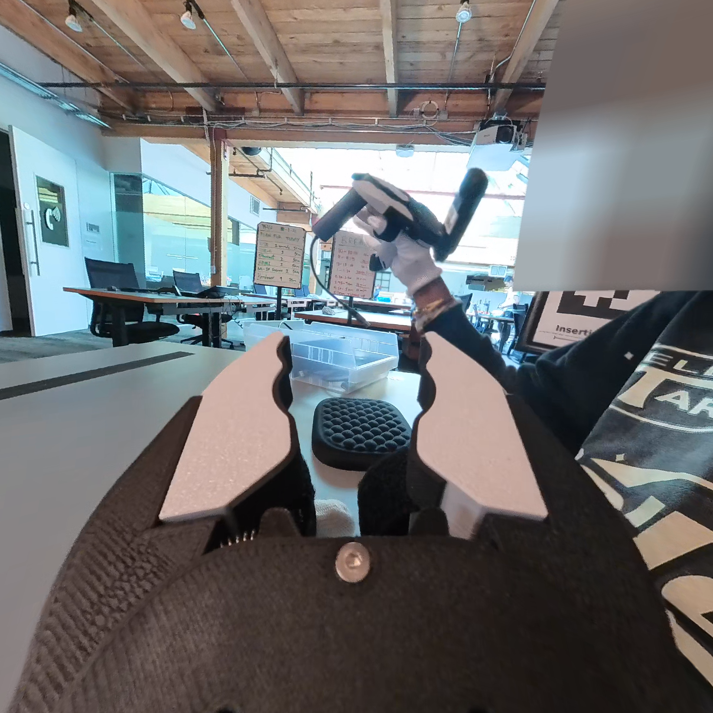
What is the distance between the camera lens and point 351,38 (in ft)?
10.024

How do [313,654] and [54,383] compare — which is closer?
[313,654]

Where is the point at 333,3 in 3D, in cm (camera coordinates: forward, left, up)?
(270.2, 20.6, 319.2)

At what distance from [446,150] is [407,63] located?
3.328 feet

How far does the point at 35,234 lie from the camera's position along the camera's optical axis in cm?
374.2

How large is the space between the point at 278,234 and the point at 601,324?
1472mm

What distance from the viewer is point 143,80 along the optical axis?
4.030 metres

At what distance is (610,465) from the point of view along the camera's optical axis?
0.755 ft

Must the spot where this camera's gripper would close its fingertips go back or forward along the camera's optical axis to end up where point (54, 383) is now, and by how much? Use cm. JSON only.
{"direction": "forward", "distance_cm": 31.9}

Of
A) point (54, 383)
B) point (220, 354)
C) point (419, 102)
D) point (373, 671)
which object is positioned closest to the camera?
point (373, 671)

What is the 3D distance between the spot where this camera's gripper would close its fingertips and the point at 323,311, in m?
2.086

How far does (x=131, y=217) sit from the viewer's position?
15.868ft

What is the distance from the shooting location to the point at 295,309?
4.663 meters

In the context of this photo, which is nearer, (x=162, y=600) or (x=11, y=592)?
(x=162, y=600)

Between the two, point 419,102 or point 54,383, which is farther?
point 419,102

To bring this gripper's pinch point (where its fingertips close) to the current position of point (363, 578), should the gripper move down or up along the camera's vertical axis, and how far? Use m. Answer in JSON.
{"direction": "down", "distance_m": 0.046}

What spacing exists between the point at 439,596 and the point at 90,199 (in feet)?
21.026

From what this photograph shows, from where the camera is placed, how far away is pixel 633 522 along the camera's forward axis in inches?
7.32

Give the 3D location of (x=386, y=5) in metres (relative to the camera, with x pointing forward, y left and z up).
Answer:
(2.371, -0.240, 2.783)

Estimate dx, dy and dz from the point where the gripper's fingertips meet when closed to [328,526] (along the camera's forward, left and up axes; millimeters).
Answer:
(66, 19, -129)

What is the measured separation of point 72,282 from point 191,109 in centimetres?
301.8

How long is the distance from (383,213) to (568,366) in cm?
29.7

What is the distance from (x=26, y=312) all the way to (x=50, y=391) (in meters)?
5.149

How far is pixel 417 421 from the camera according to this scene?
81mm

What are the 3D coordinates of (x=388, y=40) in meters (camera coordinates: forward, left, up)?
(2.693, -0.286, 2.843)

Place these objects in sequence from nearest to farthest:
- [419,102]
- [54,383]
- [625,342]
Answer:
[625,342]
[54,383]
[419,102]

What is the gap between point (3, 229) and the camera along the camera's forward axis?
3.590m
